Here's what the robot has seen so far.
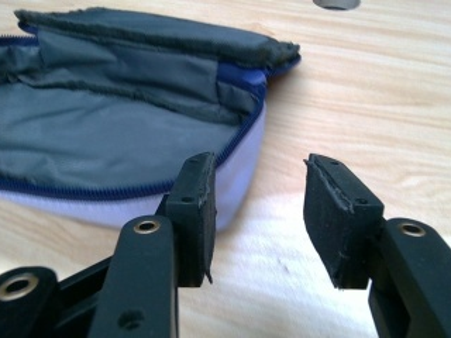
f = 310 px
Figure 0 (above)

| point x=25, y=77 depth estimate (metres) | 0.24 |
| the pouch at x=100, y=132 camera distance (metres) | 0.20 |
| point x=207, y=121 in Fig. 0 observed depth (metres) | 0.20 |
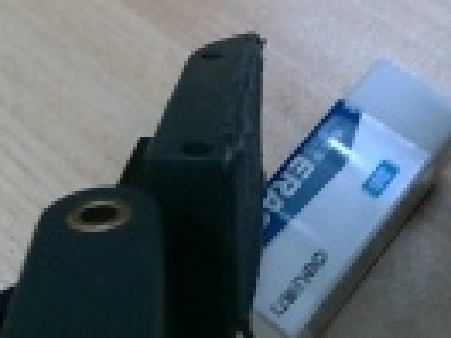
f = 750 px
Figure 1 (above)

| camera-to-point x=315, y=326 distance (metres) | 0.11 |
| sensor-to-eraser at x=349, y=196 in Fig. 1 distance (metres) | 0.11 |
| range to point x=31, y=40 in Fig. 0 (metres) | 0.23 |
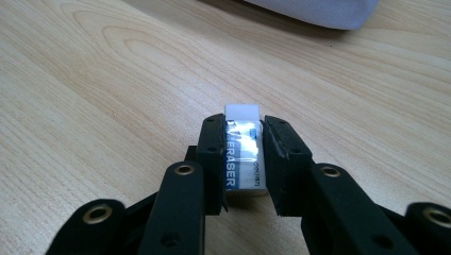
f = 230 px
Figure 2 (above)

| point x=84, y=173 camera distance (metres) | 0.11 |
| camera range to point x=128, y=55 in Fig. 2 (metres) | 0.14 |
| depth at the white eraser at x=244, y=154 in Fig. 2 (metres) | 0.09 |
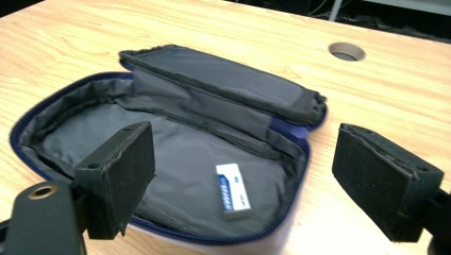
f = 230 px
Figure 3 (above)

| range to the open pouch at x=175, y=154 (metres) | 0.20 |
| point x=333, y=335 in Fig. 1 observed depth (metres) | 0.11 |
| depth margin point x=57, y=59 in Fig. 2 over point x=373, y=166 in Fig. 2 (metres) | 0.03 |
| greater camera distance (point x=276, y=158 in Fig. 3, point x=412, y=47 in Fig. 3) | point x=412, y=47 in Fig. 3 |
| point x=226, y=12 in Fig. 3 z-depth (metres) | 0.41 |
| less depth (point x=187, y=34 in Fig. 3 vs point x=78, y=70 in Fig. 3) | point x=78, y=70 in Fig. 3 |
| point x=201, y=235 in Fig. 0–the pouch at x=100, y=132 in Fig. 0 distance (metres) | 0.15 |
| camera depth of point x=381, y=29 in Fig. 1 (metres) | 0.13 |
